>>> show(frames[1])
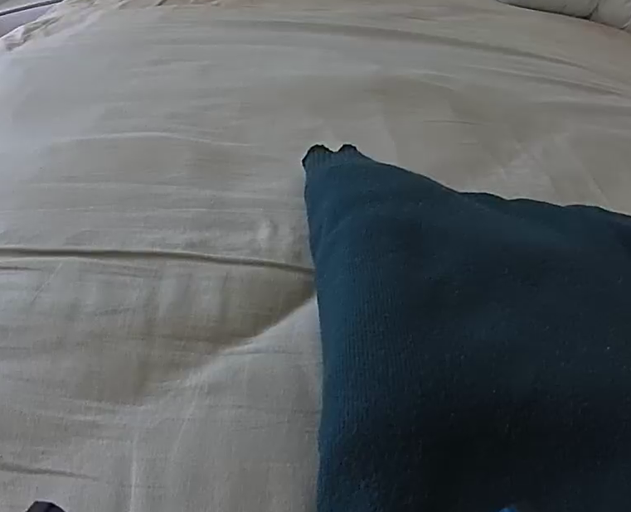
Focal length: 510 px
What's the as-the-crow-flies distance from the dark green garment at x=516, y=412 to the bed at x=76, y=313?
219mm
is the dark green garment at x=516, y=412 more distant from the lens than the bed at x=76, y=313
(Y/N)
N
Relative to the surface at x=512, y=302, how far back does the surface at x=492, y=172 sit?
188mm
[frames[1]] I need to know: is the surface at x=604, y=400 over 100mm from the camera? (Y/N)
Y
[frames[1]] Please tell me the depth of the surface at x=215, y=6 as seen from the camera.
907mm
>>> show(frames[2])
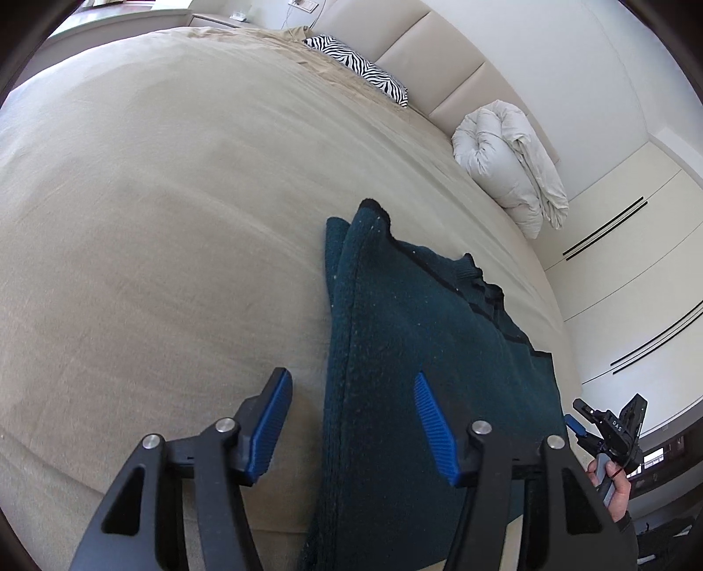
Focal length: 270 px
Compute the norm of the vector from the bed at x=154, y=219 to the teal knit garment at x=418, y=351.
177mm
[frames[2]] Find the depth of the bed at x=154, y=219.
105mm
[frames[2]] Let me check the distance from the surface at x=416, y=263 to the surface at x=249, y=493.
212mm
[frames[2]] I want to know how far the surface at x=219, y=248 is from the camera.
125mm
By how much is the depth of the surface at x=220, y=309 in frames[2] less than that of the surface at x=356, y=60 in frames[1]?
490mm
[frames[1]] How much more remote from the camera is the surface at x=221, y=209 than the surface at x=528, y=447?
168mm
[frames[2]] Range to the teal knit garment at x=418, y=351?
173mm
